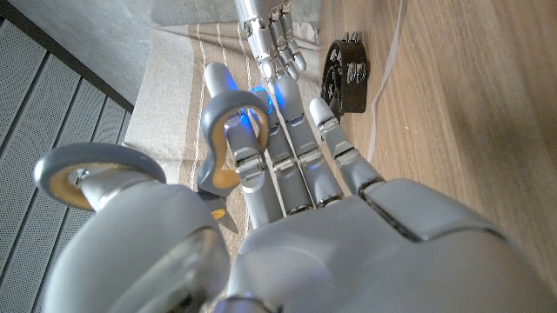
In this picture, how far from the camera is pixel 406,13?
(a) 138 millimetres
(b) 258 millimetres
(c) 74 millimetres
b
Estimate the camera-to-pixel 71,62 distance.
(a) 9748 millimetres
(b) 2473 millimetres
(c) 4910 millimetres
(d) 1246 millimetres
d
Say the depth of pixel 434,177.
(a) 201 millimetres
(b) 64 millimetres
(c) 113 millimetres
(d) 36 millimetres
a
